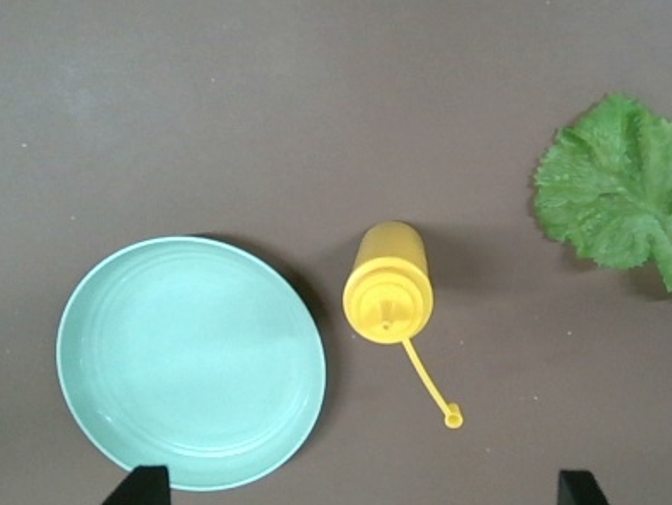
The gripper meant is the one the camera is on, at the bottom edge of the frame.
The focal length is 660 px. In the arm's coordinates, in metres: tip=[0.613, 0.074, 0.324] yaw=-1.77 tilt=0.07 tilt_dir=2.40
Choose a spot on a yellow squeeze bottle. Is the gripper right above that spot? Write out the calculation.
Yellow squeeze bottle: at (388, 289)
Where the gripper would land: (401, 302)
Error right in the picture ≈ -0.006 m
Error up in the picture ≈ 0.007 m
Picture right, in the arm's axes = (cos(yaw), sin(yaw)) = (cos(-1.77), sin(-1.77)) = (-0.198, -0.980)
Picture up, in the arm's axes = (-sin(yaw), cos(yaw)) = (0.980, -0.198)
Move = error right × picture right + error up × picture up = -0.006 × (-0.198, -0.980) + 0.007 × (0.980, -0.198) = (0.008, 0.004) m
New position = tip + move = (0.613, 0.074) + (0.008, 0.004) = (0.621, 0.078) m
Length of the move = √(0.008² + 0.004²) = 0.009 m
Lined up (within 0.02 m)? 0.009 < 0.02, so yes
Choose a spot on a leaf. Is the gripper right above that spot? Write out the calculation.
Leaf: at (626, 174)
Where the gripper would land: (401, 302)
Error right in the picture ≈ 0.152 m
Error up in the picture ≈ 0.053 m
Picture right, in the arm's axes = (cos(yaw), sin(yaw)) = (cos(-1.77), sin(-1.77)) = (-0.198, -0.980)
Picture up, in the arm's axes = (-sin(yaw), cos(yaw)) = (0.980, -0.198)
Move = error right × picture right + error up × picture up = 0.152 × (-0.198, -0.980) + 0.053 × (0.980, -0.198) = (0.022, -0.159) m
New position = tip + move = (0.613, 0.074) + (0.022, -0.159) = (0.635, -0.085) m
Length of the move = √(0.022² + (-0.159)²) = 0.161 m
Lined up (within 0.02 m)? 0.161 ≥ 0.02, so no
